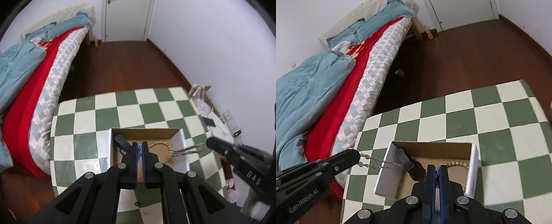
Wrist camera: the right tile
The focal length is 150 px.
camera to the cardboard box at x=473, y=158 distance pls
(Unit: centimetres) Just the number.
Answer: 22.0
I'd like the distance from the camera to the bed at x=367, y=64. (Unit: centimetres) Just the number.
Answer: 86.8
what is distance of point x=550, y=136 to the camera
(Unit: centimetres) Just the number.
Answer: 22.5
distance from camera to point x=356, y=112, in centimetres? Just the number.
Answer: 61.9
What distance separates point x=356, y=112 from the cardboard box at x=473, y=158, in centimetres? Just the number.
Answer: 52.5
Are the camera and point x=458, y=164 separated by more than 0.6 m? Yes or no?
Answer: no
